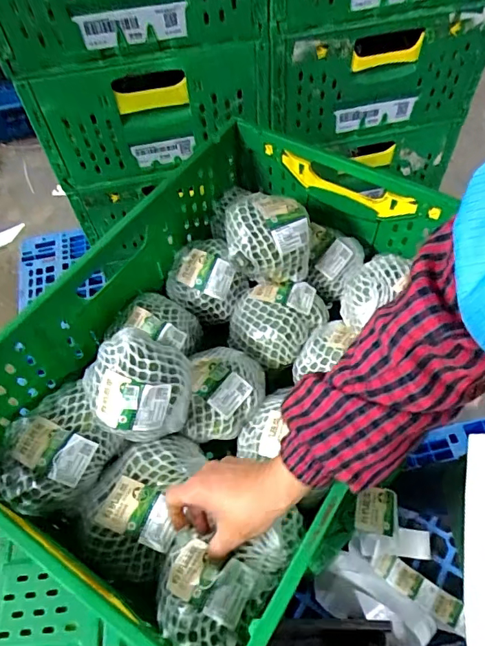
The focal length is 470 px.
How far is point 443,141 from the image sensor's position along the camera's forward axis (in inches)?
40.58

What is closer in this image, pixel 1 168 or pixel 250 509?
pixel 250 509

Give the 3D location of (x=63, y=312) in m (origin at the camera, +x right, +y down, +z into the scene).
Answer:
(-0.223, -0.012, 0.589)

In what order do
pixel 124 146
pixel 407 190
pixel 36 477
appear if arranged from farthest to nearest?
pixel 124 146 → pixel 407 190 → pixel 36 477

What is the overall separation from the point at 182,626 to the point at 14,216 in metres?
2.056

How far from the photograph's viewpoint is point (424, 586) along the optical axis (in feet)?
3.409

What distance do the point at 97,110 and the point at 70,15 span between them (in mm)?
138

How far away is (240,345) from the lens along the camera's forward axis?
26.54 inches

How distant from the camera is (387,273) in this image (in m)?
0.568

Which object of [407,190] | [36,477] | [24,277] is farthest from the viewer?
[24,277]

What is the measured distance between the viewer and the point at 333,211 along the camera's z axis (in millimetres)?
759

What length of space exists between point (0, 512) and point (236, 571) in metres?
0.226

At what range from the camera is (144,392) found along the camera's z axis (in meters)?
0.507

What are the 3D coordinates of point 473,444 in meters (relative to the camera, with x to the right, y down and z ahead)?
(0.181, 0.096, 0.371)

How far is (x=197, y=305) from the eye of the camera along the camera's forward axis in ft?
2.334

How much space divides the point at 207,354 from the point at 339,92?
581mm

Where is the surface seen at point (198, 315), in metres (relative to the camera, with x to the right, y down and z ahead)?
(-0.068, -0.011, 0.723)

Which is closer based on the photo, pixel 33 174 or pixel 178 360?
pixel 178 360

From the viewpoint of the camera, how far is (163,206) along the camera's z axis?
689 mm

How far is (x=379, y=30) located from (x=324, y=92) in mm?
129

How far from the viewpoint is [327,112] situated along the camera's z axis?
3.003 ft

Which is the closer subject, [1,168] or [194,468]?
[194,468]

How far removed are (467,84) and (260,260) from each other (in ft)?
2.135
